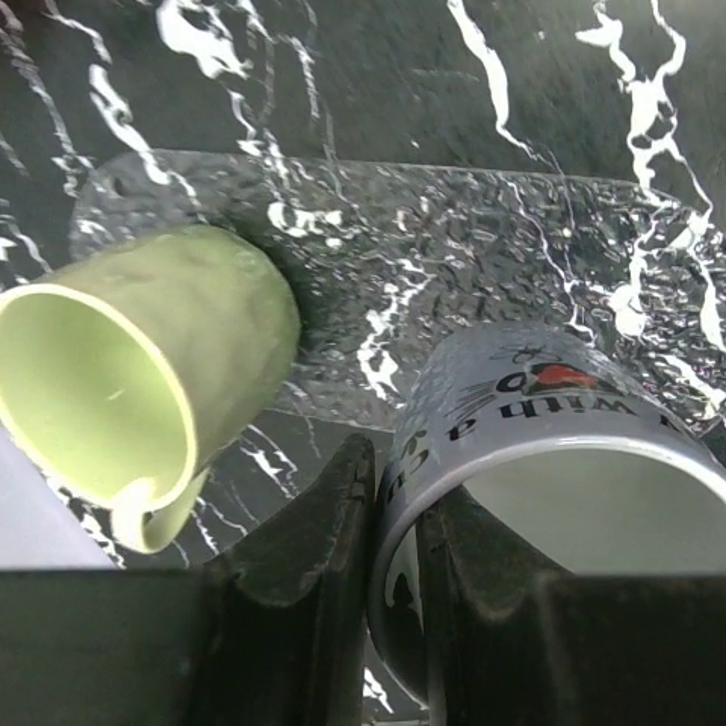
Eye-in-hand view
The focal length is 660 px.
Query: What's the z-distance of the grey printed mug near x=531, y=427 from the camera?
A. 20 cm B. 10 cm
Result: B
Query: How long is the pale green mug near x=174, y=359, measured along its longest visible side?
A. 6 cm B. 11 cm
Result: B
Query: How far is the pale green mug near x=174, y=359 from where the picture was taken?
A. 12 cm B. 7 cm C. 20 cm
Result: C
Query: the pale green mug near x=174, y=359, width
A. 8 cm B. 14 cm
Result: A
